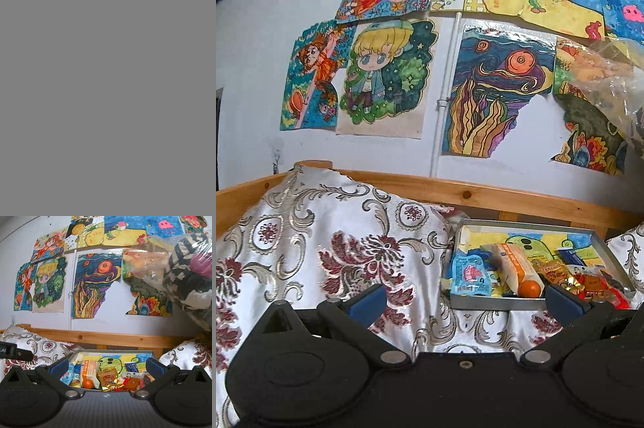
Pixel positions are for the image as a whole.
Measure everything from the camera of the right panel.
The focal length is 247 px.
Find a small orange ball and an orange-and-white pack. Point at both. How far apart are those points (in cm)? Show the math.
Small orange ball: at (529, 288), depth ≈ 37.1 cm
Orange-and-white pack: at (514, 263), depth ≈ 40.6 cm
Offset across the image ≈ 4.0 cm
Depth offset = 40.6 - 37.1 = 3.5 cm
Distance = √(offset across the image² + depth offset²) = √(4.0² + 3.5²) = 5.3 cm
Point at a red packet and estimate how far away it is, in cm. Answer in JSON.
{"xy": [600, 290], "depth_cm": 37.0}
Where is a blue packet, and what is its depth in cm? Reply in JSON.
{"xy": [470, 275], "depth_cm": 39.6}
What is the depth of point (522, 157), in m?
0.603
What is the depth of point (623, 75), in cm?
49.5
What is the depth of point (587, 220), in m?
0.578
